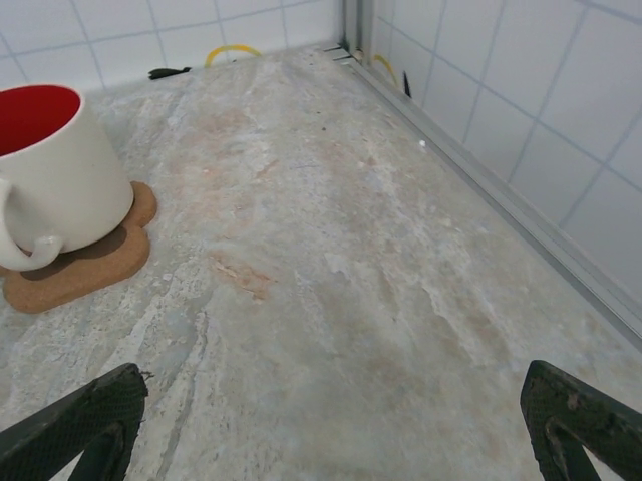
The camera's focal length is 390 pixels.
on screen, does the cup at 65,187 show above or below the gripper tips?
above
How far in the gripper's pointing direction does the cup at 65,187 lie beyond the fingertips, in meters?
0.15 meters
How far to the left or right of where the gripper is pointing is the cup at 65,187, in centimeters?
left 15 centimeters
